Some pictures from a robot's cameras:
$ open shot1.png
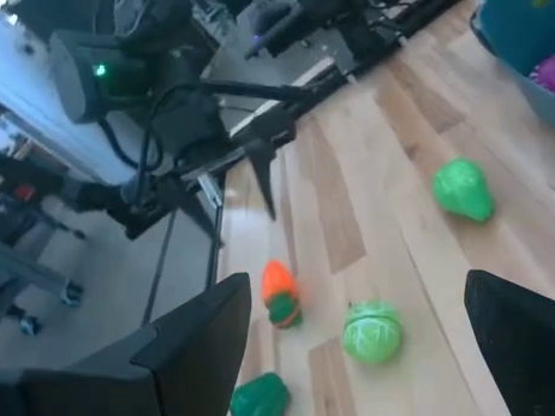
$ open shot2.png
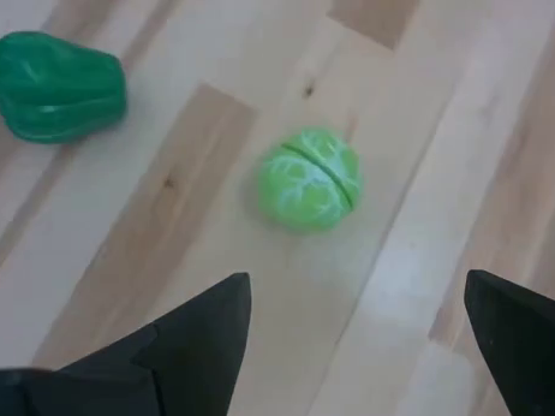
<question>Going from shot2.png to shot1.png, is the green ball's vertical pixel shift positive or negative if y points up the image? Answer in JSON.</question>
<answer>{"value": "negative"}</answer>
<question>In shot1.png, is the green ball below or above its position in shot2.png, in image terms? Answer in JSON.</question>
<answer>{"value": "below"}</answer>
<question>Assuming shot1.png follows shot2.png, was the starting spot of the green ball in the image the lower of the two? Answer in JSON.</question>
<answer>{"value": "no"}</answer>
